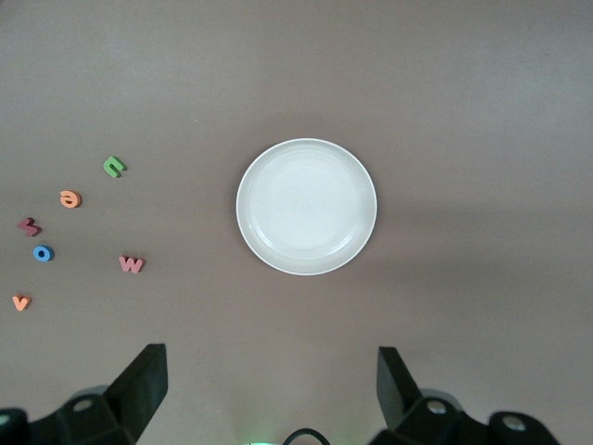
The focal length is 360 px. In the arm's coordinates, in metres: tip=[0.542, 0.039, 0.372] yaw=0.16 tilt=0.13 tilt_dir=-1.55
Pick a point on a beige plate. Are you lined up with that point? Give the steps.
Beige plate: pixel (308, 207)
Going straight down, the gripper lands at: (293, 203)
Offset right in the image: about 0.021 m
Offset up in the image: about -0.005 m
Image right, in the arm's axes = (cos(yaw), sin(yaw)) = (cos(0.16), sin(0.16)) = (0.987, 0.159)
Image up, in the arm's axes = (-sin(yaw), cos(yaw)) = (-0.159, 0.987)
Move = offset right * image right + offset up * image up = 0.021 * (0.987, 0.159) + (-0.005) * (-0.159, 0.987) = (0.022, -0.002) m
New position = tip + move = (0.542, 0.039) + (0.022, -0.002) = (0.564, 0.037) m
Length of the move = sqrt(0.022^2 + (-0.002)^2) = 0.022 m
Lined up (within 0.02 m)? 0.022 >= 0.02, so no
